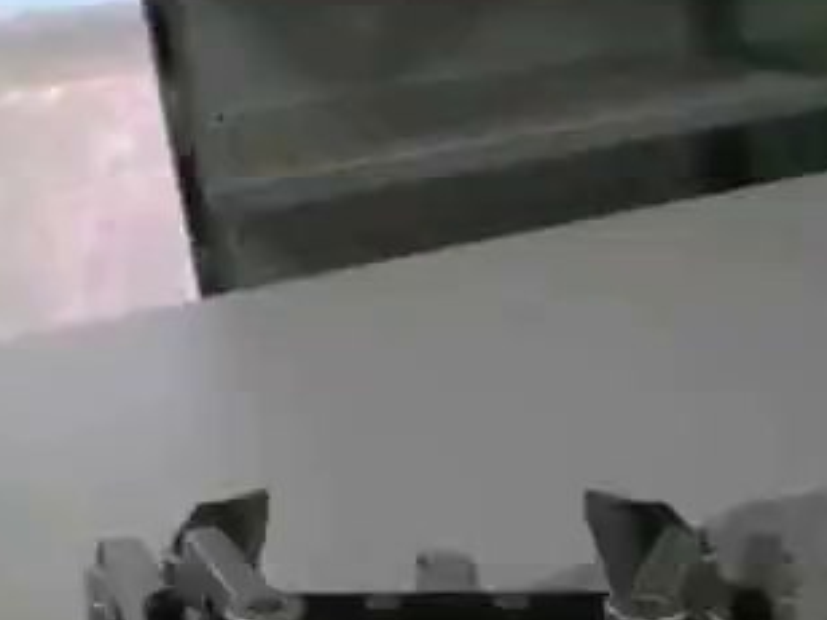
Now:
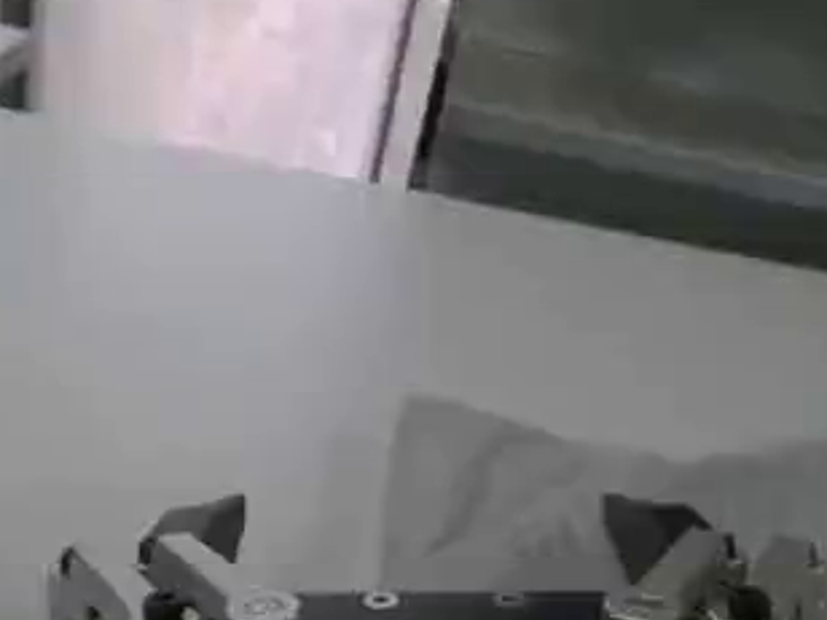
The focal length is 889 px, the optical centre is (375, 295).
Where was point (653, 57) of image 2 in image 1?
[411, 64]
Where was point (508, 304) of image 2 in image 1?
[225, 397]
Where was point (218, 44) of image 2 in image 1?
[8, 209]
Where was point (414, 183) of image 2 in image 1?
[212, 277]
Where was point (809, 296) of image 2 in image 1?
[542, 257]
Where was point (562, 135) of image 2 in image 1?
[337, 174]
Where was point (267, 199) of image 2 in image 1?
out of view
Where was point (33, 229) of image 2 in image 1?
out of view
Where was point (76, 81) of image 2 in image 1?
out of view
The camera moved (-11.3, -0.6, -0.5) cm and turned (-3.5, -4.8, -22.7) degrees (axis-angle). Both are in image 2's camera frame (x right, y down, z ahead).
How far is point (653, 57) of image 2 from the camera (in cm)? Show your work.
Same point in image 1: (411, 64)
Lens distortion: small
Without the rotation = (411, 64) rotated by (3.5, 4.8, 22.7) degrees = (585, 51)
Parallax in x = 585 - 653 = -68 px
Pixels from centre = 585 - 375 = 210 px
Depth = (focal length * move right - pixels from centre * move ahead) / parallax = (889 * (-11.3) - 210 * (-0.5)) / (-68) = (-10045.7 - (-105)) / (-68) = -9940.7 / (-68) = 146.2 cm
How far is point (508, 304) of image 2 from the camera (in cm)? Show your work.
Same point in image 1: (225, 397)
Lens distortion: small
Without the rotation = (225, 397) rotated by (3.5, 4.8, 22.7) degrees = (283, 293)
Parallax in x = 283 - 508 = -225 px
Pixels from centre = 283 - 375 = -92 px
Depth = (focal length * move right - pixels from centre * move ahead) / parallax = (889 * (-11.3) - (-92) * (-0.5)) / (-225) = (-10045.7 - 46) / (-225) = -10091.7 / (-225) = 44.9 cm
